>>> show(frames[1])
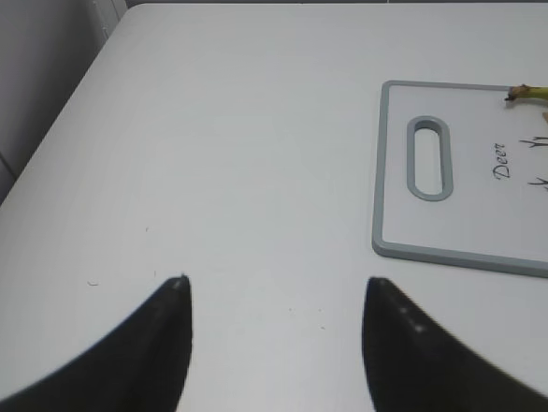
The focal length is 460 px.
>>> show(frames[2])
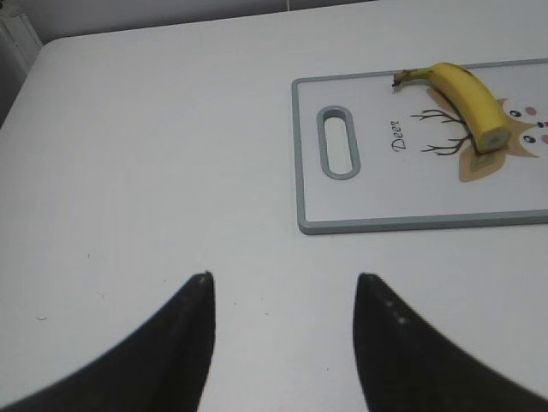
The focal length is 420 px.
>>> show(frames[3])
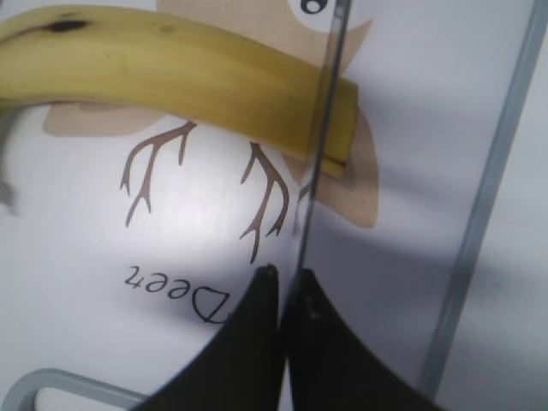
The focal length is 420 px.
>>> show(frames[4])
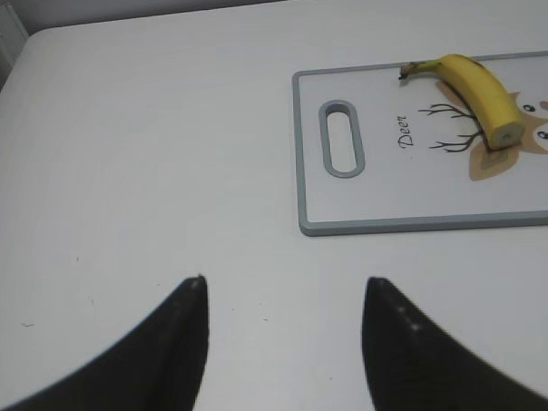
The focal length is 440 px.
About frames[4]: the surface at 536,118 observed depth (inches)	17.5
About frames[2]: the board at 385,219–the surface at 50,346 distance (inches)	12.1
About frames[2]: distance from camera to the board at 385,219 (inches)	15.4
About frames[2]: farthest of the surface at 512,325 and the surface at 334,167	surface at 334,167
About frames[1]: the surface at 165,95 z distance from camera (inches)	21.5
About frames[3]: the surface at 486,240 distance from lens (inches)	7.1
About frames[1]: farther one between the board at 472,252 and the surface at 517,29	surface at 517,29
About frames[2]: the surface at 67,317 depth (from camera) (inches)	14.4
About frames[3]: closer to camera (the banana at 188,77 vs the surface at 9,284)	banana at 188,77
